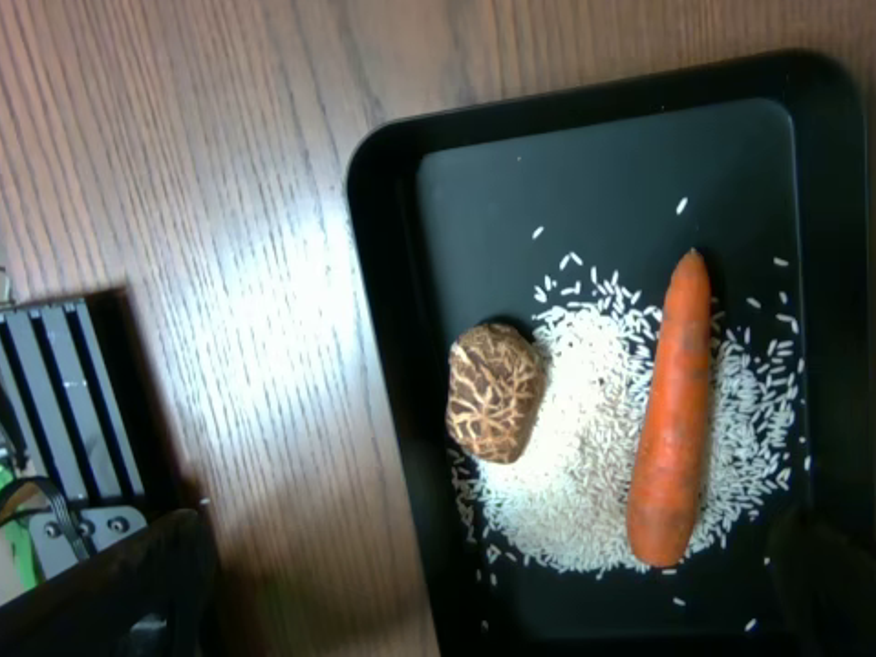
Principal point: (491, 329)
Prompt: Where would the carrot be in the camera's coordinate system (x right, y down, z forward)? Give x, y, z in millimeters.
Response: (74, 56, 251)

